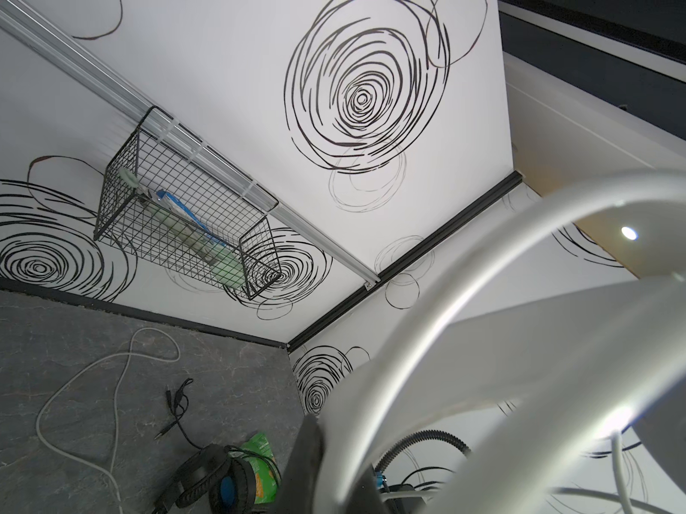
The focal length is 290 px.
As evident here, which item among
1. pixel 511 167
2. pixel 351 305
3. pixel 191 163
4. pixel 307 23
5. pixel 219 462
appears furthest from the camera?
pixel 351 305

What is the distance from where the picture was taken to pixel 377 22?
464 mm

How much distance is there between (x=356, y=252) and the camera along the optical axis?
2.881ft

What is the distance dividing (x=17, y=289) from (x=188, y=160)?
16.19 inches

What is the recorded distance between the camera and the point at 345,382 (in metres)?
0.09

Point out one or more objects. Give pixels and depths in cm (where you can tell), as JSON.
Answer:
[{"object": "black headphones", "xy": [209, 481], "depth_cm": 49.0}, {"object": "green snack bag", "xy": [260, 471]}]

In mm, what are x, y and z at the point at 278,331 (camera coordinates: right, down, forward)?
(-237, 253, 1021)

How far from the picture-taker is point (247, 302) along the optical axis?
0.85 metres

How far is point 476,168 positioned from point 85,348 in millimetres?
987

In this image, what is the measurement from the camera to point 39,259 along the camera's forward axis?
20.31 inches

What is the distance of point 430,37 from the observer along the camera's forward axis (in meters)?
0.51

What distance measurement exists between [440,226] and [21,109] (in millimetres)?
953

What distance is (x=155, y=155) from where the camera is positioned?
0.44 m

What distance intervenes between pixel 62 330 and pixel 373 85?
0.72 m

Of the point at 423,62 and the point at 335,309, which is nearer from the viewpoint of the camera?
the point at 423,62

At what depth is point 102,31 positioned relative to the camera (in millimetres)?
353

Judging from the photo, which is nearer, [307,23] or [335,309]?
[307,23]

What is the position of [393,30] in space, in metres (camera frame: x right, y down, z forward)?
(0.081, -0.348, 0.481)
